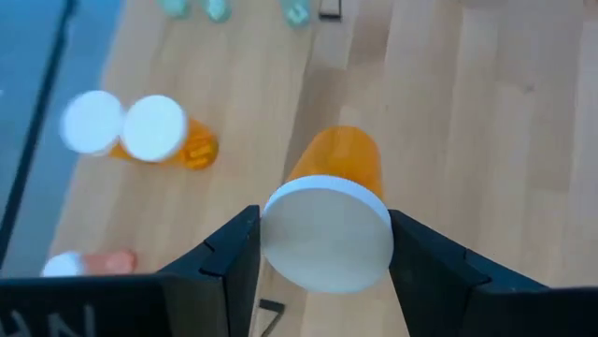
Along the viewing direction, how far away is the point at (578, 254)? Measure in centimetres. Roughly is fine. 34 centimetres.
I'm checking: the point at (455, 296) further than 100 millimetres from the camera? No.
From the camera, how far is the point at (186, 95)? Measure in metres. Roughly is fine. 0.28 metres.
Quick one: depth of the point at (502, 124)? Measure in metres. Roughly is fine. 0.38 metres.
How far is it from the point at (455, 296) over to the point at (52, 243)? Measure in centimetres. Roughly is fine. 33 centimetres.
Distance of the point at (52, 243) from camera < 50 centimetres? Yes.
